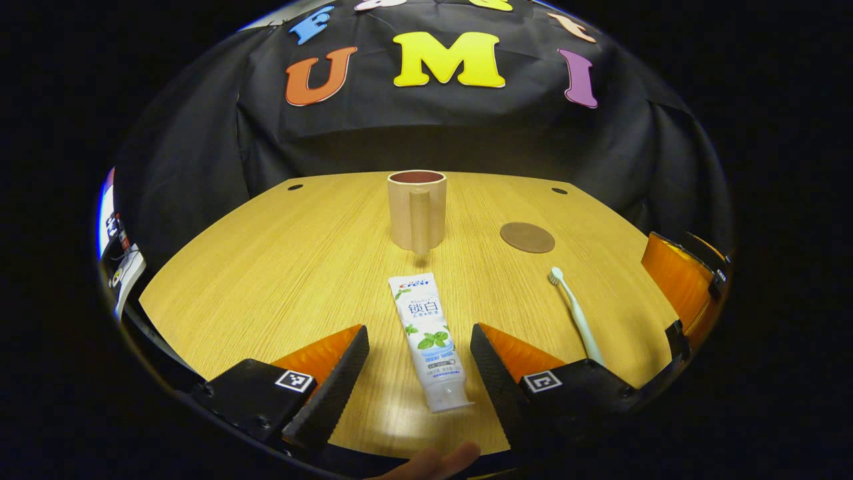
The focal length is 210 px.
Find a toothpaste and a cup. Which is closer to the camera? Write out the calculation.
Toothpaste: pixel (436, 361), depth ≈ 13.6 cm
Cup: pixel (416, 185), depth ≈ 22.7 cm
Compare the depths: 13.6 < 22.7
Closer to the camera: toothpaste
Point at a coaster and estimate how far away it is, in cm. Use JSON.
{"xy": [528, 237], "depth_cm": 31.0}
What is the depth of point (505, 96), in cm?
44.8
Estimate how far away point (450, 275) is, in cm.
24.3
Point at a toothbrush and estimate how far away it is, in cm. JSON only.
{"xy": [555, 275], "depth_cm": 21.8}
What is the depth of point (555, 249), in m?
0.286
